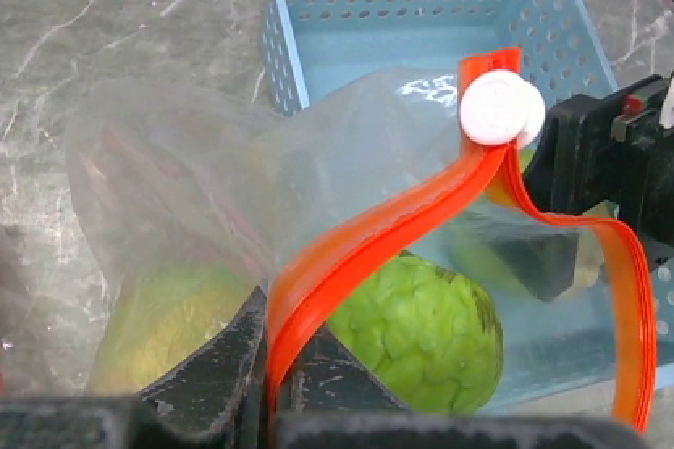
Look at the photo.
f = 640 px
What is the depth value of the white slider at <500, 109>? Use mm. 132 millimeters
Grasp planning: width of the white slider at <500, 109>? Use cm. 1.7 centimeters
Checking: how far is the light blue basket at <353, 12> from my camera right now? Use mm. 437 millimeters
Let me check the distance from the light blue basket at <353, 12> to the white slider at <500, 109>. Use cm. 32.8 centimeters
